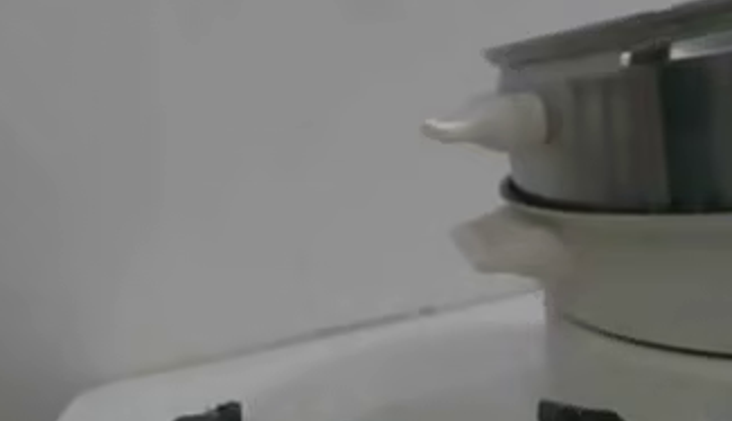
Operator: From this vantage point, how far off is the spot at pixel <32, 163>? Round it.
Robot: I'd estimate 64 cm.
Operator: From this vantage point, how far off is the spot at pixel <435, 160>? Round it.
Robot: I'd estimate 67 cm.
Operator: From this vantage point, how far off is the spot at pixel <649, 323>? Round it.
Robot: I'd estimate 29 cm.
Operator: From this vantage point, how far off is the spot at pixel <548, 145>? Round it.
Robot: I'd estimate 31 cm.
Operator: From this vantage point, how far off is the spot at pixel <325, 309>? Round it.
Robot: I'd estimate 68 cm.
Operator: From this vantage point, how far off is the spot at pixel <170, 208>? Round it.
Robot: I'd estimate 66 cm.
